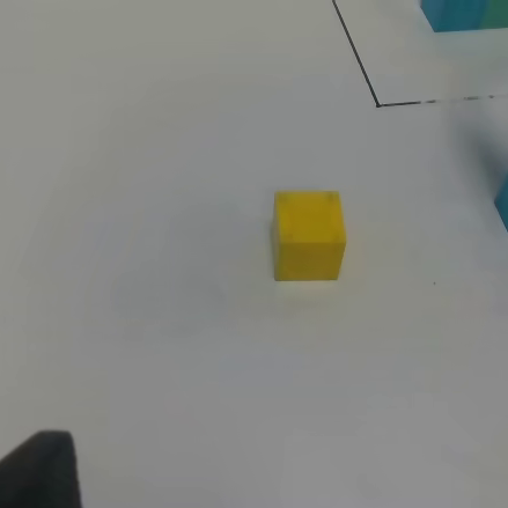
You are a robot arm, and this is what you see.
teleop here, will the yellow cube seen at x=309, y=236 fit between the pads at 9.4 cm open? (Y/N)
Y

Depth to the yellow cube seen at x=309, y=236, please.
Around 41.1 cm.

